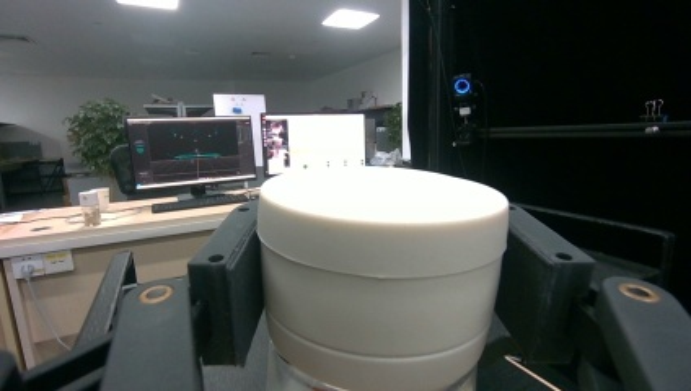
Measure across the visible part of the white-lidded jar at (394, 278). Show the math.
Real size ~ 5.2 cm
Edge pixels: (264, 278), (499, 278)
Size in the image = 499 - 264 = 235 px
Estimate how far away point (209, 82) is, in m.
5.847
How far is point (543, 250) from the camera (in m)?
0.075
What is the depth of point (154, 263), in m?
1.343
